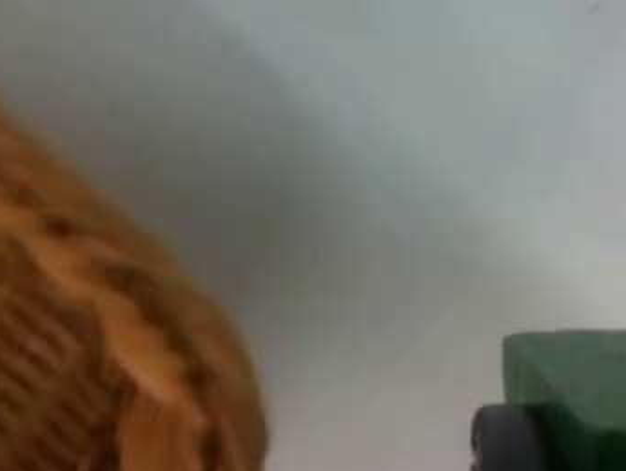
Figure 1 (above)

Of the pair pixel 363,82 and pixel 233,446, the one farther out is pixel 363,82.
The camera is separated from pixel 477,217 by 0.25 m.
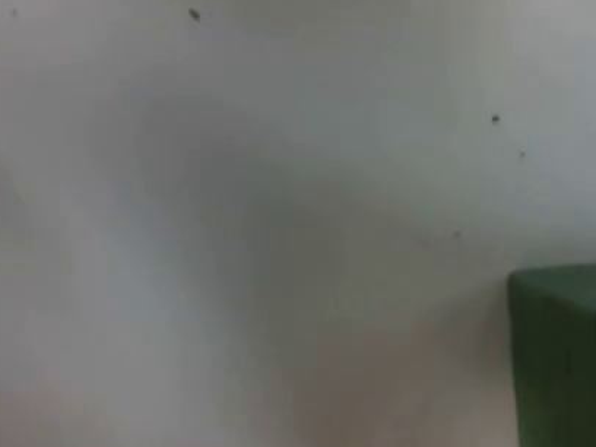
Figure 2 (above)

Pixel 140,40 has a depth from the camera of 0.13 m.
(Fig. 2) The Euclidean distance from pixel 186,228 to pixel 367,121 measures 0.03 m.
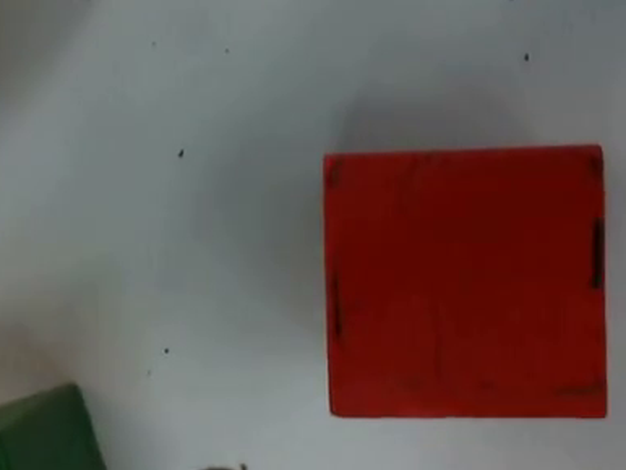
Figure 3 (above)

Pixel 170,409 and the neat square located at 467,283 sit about 0.09 m from each other.
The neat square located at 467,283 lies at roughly 0.18 m from the camera.
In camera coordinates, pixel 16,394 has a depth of 0.23 m.
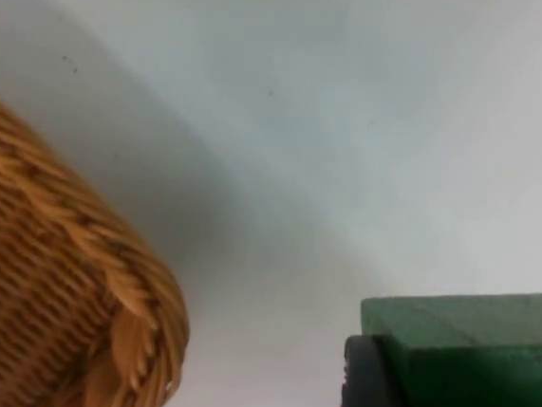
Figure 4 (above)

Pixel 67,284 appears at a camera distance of 0.25 m.
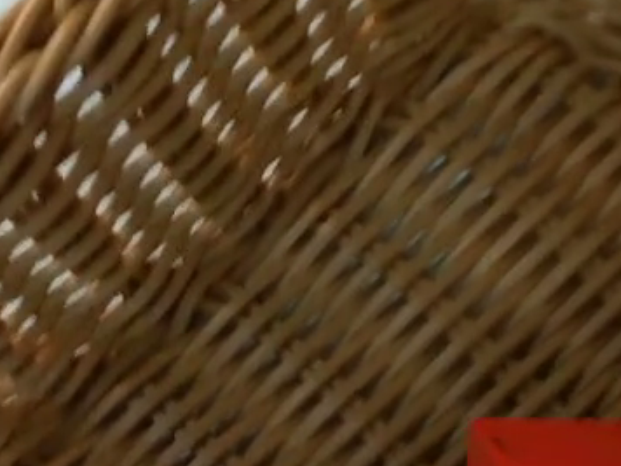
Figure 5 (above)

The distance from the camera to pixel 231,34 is 0.18 m.
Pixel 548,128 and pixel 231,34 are 0.06 m apart.
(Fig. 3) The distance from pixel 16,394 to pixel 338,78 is 0.11 m.
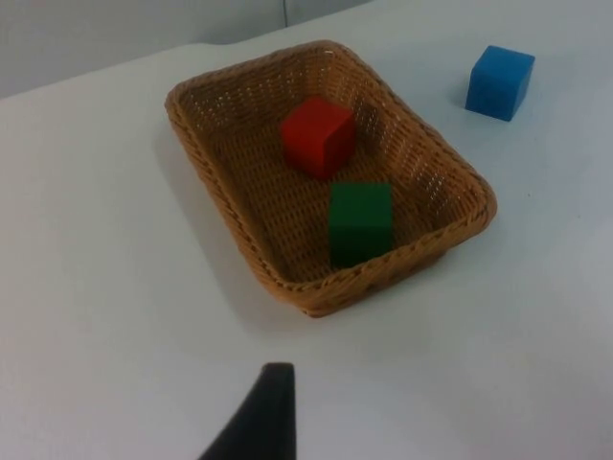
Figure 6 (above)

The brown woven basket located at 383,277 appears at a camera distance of 0.44 m.
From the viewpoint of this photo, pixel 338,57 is 0.60 m away.
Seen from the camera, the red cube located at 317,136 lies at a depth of 0.52 m.
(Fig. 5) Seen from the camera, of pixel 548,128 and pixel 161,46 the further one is pixel 548,128.
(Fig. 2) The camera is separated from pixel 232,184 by 0.13 m.
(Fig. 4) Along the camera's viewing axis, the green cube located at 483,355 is 0.09 m out.
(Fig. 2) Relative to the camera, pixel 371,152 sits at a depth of 0.13 m.
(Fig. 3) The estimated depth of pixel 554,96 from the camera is 0.22 m.
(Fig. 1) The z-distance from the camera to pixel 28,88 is 0.27 m.
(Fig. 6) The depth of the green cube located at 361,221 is 0.44 m.
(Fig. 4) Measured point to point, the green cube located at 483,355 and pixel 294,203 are 0.17 m apart.
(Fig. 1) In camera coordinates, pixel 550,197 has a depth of 0.25 m.
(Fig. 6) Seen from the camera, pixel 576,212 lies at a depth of 0.53 m.
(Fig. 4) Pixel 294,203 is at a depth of 0.26 m.
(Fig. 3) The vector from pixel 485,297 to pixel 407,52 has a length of 0.07 m.
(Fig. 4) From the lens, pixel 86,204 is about 0.19 m away.
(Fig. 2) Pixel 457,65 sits 0.13 m from the camera.
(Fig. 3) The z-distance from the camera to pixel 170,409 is 0.23 m.
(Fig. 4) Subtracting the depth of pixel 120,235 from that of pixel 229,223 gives 0.07 m.
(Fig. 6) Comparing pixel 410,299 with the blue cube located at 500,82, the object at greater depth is the blue cube located at 500,82.
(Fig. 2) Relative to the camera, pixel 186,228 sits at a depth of 0.14 m.
